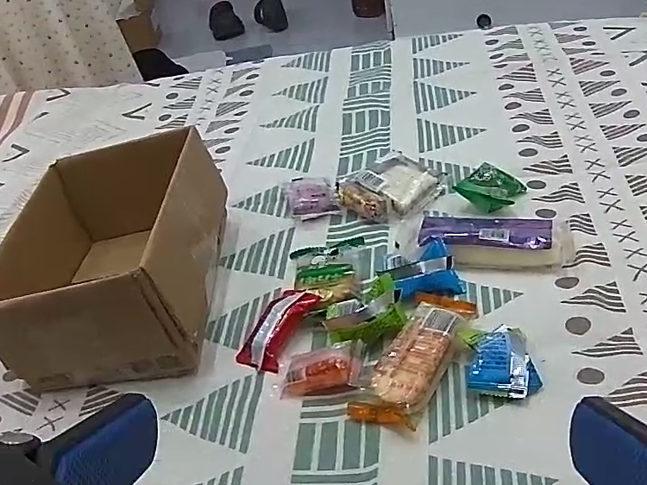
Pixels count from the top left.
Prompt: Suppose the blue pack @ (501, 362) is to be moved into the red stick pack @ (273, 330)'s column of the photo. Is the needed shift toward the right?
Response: no

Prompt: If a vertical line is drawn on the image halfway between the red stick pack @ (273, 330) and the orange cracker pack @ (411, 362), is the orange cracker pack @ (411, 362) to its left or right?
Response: right

